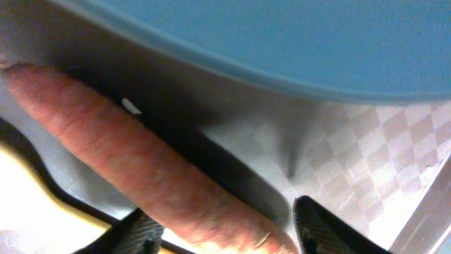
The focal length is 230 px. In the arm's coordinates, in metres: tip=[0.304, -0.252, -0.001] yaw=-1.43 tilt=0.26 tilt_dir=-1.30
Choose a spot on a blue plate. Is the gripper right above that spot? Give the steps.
Blue plate: pixel (351, 50)
Going straight down, the gripper lands at: (224, 208)
Error right in the picture ≈ 0.049 m
Error up in the picture ≈ 0.062 m
Picture right, in the arm's axes = (cos(yaw), sin(yaw)) = (cos(-1.43), sin(-1.43)) = (0.140, -0.990)
Picture up, in the arm's axes = (-sin(yaw), cos(yaw)) = (0.990, 0.140)
Move = error right · picture right + error up · picture up = 0.049 · (0.140, -0.990) + 0.062 · (0.990, 0.140) = (0.068, -0.040) m
New position = tip + move = (0.304, -0.252) + (0.068, -0.040) = (0.372, -0.292) m
Length of the move = √(0.068² + (-0.040)²) = 0.079 m
Lined up (within 0.02 m)? 0.079 ≥ 0.02, so no
